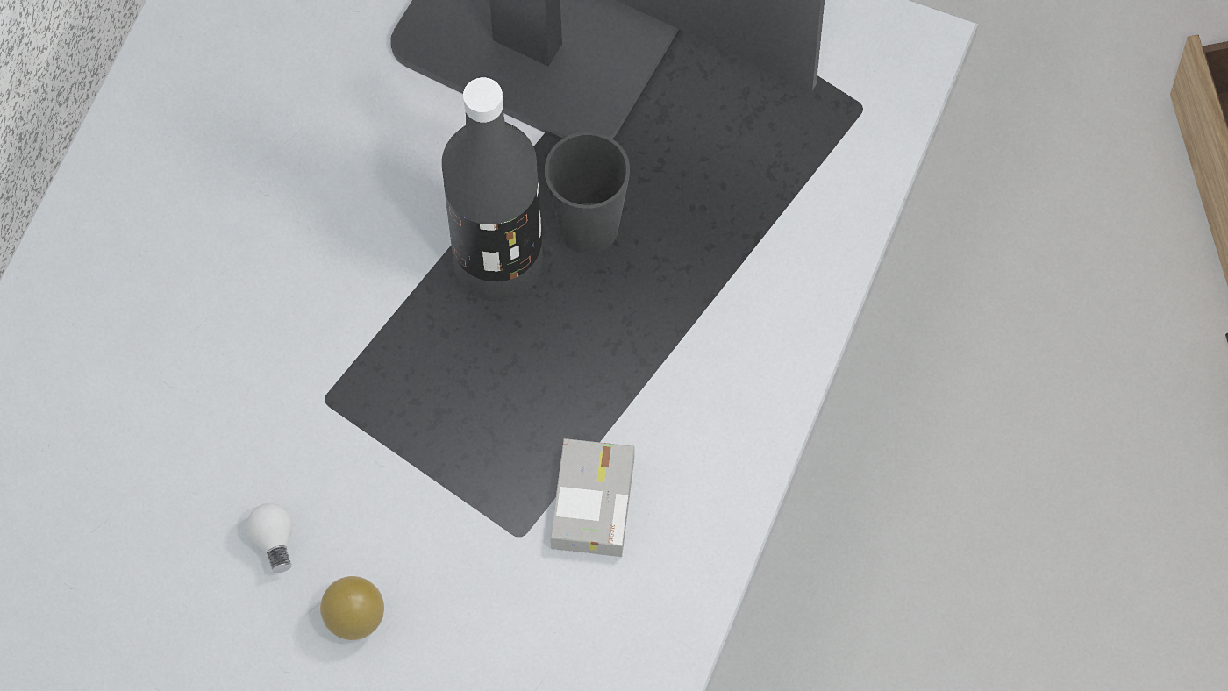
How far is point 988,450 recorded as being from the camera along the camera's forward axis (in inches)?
139.79

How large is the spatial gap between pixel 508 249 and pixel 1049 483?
37.35 inches

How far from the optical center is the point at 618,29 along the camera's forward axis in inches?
116.82

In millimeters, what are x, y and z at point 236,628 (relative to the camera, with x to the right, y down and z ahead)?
(-306, 229, 2761)

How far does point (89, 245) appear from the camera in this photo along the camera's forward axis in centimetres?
290.0

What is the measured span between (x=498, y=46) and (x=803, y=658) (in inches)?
32.21

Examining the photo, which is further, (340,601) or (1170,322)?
(1170,322)

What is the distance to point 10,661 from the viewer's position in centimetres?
275.2

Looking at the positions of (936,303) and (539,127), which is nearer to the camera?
(539,127)

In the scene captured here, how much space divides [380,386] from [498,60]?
317 millimetres

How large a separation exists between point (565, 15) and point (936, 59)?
32.5 centimetres

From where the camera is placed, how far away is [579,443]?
9.166ft

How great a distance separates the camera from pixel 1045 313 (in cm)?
361.2

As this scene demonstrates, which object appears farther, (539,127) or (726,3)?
(539,127)

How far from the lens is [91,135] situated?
9.652ft

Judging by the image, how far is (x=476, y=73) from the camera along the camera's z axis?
2951 millimetres

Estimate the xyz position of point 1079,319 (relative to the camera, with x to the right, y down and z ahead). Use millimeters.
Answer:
(493, -27, 3609)
